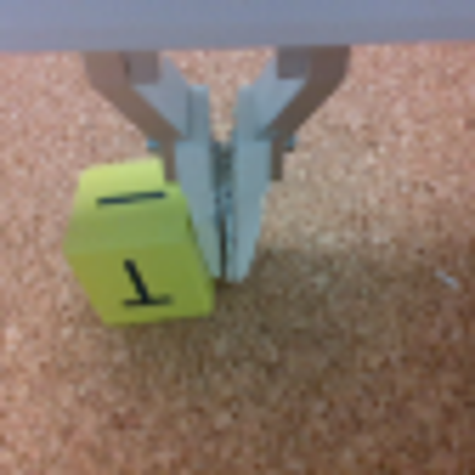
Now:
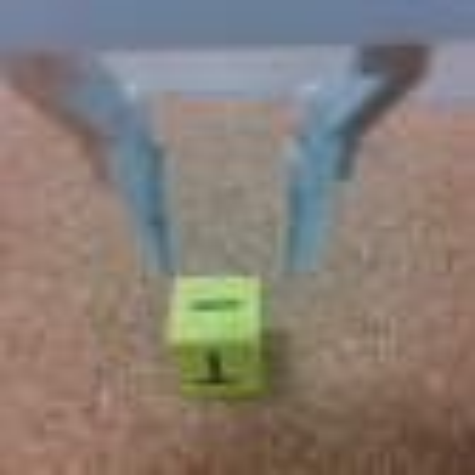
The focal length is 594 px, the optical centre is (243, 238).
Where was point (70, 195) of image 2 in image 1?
out of view
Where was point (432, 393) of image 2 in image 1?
[445, 293]
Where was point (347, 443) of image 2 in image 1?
[326, 372]
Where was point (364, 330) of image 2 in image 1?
[354, 223]
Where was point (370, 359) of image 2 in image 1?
[359, 258]
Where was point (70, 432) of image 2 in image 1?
out of view
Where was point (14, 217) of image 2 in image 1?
out of view
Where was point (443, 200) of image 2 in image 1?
[460, 51]
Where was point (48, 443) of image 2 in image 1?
out of view
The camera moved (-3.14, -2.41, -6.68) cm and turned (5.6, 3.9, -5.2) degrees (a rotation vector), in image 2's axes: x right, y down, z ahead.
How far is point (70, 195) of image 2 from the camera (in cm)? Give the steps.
In image 1: out of view, so can't triangulate
Estimated depth ≈ 34.4 cm
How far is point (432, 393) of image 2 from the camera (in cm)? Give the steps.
In image 1: (445, 293)
Lens distortion: small
Corrected for the turn = (445, 293) rotated by (-5.6, -3.9, 5.2) degrees = (395, 367)
Disparity in x = 395 − 432 = -37 px
Pixels from centre = 395 − 243 = 152 px
Depth = (focal length × move right − pixels from centre × move ahead) ÷ disparity = (594 × (-3.14) − 152 × (-6.68)) ÷ (-37) = (-1865.16 − (-1015.36)) ÷ (-37) = -849.8 ÷ (-37) = 23.0 cm
